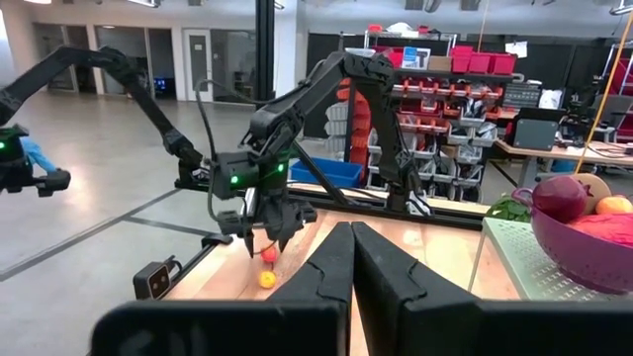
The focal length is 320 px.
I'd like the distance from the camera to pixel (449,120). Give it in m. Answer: Around 2.24 metres.
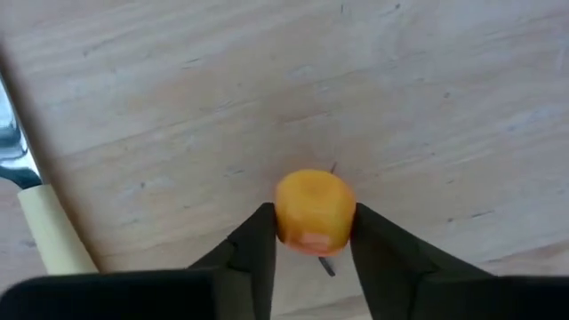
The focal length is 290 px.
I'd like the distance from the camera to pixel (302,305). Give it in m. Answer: Around 0.13 metres.
